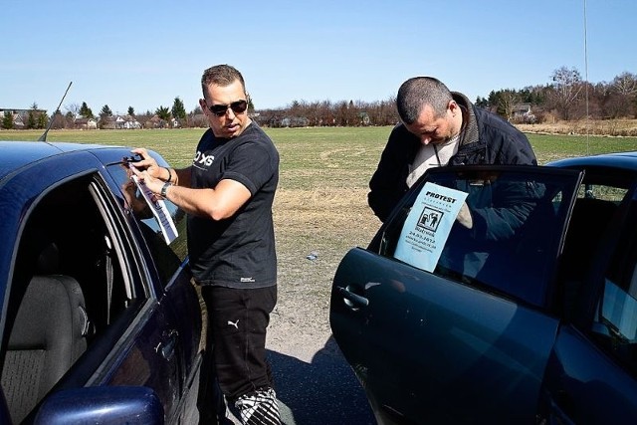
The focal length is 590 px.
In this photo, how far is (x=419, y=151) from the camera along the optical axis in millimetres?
3082

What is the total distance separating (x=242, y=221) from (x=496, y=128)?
1.32m

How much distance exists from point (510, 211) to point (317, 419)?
175cm

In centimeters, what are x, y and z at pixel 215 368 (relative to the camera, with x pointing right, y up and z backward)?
(-50, -75, -286)

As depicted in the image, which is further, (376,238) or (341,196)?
(341,196)

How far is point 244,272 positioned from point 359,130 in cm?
6832

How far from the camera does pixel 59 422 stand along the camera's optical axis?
1176mm

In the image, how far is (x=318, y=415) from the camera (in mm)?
3305

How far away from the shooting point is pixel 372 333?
88.7 inches

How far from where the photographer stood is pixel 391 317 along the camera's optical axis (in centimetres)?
217

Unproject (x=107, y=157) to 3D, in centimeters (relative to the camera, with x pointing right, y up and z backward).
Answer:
(-86, 22, -242)

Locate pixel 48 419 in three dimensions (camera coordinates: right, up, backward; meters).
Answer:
(-0.54, -0.41, -1.17)

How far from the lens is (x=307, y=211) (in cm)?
1070

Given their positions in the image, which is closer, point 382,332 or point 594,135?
point 382,332

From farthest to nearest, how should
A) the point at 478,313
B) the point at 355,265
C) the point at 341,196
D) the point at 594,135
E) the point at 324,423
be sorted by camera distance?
the point at 594,135, the point at 341,196, the point at 324,423, the point at 355,265, the point at 478,313

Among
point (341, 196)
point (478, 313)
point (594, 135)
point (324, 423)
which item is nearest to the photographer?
point (478, 313)

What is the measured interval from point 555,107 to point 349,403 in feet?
21.6

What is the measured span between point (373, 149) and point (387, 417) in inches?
1191

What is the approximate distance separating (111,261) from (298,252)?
198 inches

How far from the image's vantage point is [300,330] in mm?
4609

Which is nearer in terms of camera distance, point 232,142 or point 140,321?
point 140,321

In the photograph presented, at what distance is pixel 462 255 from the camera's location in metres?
2.19

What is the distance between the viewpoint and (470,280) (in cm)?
208
